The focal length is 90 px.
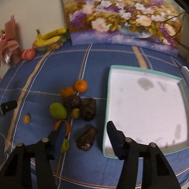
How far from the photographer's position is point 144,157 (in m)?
0.058

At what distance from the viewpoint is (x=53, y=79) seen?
0.280m

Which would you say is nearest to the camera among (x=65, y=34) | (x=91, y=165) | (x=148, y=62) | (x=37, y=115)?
(x=91, y=165)

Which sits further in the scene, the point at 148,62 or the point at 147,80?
the point at 148,62

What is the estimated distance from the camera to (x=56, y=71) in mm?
298

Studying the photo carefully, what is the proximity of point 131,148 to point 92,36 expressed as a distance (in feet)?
1.416

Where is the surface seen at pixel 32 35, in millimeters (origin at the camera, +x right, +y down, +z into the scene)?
(-387, -401, 379)

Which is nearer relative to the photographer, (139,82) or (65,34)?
(139,82)

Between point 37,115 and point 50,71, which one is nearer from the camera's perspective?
point 37,115

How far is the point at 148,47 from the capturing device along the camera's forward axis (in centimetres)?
33.3

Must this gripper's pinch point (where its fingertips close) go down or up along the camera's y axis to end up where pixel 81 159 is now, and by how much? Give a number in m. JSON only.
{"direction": "down", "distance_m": 0.096}

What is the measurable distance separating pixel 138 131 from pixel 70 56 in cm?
34.7

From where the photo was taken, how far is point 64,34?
0.373 m

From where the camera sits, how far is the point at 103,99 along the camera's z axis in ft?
0.737

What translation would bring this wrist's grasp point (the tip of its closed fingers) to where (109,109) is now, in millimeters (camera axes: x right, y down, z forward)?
(46, -9, 81)

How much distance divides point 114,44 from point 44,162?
1.467ft

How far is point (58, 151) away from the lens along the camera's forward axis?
0.067m

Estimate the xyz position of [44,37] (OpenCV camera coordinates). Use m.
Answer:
(-0.263, -0.322, 0.365)

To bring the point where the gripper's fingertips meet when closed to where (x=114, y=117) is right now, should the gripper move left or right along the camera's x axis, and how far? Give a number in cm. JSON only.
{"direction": "right", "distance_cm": 5.9}

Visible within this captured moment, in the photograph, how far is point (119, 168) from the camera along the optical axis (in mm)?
135

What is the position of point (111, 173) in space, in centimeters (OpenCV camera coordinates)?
(4.2, 16.4, 13.0)

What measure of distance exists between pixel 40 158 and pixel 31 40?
0.676 meters

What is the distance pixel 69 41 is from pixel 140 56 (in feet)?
1.245

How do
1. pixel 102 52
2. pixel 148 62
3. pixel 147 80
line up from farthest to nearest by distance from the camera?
pixel 102 52 > pixel 148 62 > pixel 147 80

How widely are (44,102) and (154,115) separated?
0.308 metres

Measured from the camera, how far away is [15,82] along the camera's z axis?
31.3 centimetres

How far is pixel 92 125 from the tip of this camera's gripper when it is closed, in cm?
7.3
